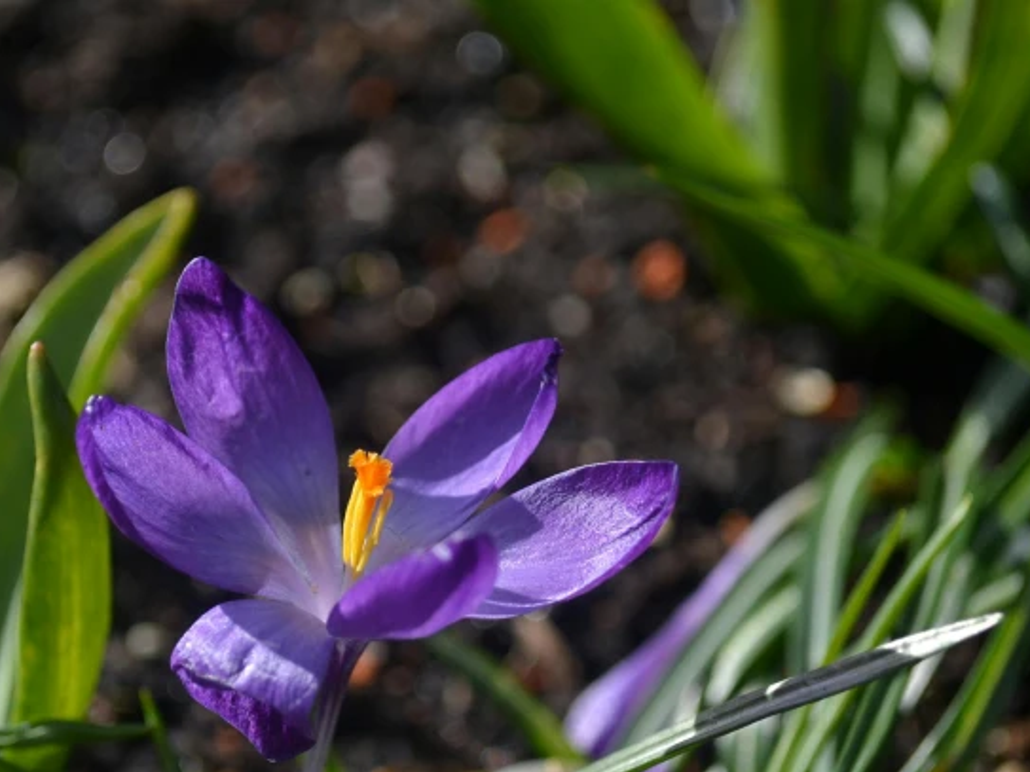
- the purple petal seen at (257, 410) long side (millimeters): 40
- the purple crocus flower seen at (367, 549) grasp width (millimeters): 62
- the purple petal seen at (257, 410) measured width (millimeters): 15
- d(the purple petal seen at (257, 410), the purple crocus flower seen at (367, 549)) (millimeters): 20
